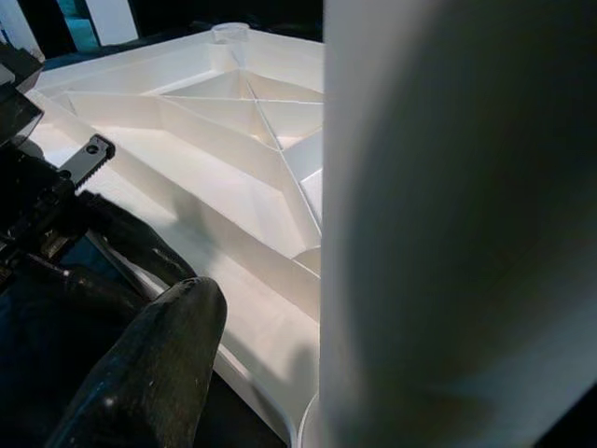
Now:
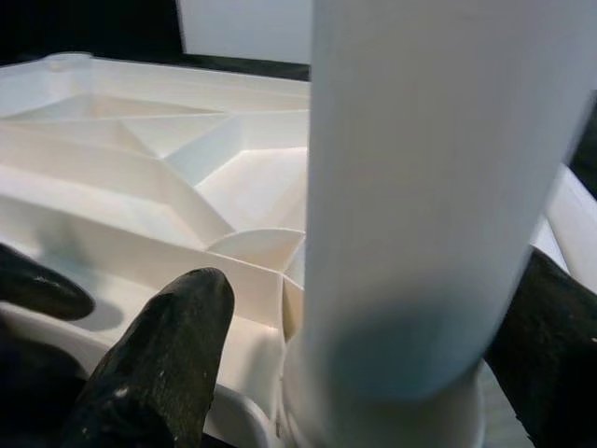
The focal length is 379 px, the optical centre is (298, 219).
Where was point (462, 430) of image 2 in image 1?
out of view
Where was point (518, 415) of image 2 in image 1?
on the gripper
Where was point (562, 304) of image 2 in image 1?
on the gripper
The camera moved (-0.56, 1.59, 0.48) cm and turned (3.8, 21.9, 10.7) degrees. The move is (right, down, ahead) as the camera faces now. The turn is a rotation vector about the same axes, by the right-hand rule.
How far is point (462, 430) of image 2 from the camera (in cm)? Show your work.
In image 1: out of view, so can't triangulate
Depth ≈ 7.7 cm
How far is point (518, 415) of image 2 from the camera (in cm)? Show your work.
In image 1: it moves with the camera, so can't triangulate
Depth ≈ 7.2 cm
